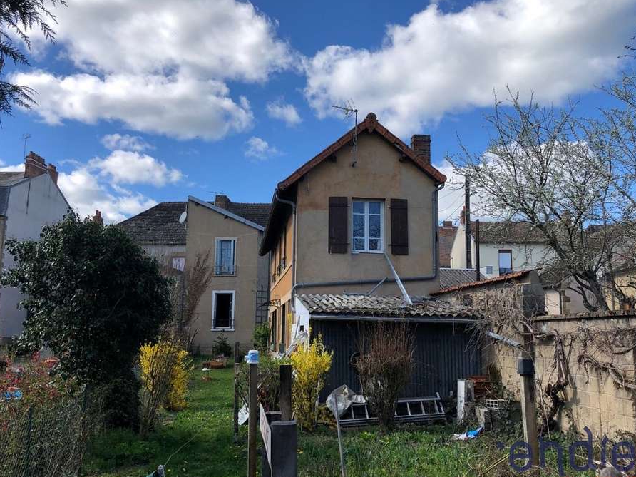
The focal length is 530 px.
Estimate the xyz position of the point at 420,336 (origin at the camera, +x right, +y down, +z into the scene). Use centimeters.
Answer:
(246, 237, 1288)

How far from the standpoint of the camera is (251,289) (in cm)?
2866

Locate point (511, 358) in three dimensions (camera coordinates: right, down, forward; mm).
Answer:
(4228, 2634, 11751)

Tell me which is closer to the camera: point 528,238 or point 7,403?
point 7,403

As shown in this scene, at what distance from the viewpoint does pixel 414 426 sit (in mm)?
11467

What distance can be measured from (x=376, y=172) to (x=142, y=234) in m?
21.2

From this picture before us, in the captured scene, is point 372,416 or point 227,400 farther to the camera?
point 227,400

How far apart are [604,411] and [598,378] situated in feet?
1.70

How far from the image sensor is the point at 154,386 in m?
9.85

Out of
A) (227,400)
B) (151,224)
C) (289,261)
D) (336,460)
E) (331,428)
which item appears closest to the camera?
(336,460)

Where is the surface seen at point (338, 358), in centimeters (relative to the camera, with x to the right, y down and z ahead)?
(47, 281, 1246)

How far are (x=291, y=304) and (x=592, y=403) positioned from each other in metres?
8.82

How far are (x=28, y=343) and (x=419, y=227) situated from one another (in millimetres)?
11072

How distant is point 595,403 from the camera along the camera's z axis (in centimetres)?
868

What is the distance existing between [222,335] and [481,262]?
60.4ft

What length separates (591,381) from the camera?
8.84 metres

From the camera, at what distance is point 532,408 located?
14.7ft

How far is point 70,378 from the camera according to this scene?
29.1ft

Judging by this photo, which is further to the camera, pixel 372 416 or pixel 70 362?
pixel 372 416

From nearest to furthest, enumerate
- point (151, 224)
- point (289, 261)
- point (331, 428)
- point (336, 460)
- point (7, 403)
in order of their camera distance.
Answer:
point (7, 403)
point (336, 460)
point (331, 428)
point (289, 261)
point (151, 224)

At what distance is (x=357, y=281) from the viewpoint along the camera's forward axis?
15.7 metres

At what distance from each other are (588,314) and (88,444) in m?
8.22

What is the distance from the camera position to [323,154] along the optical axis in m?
15.8
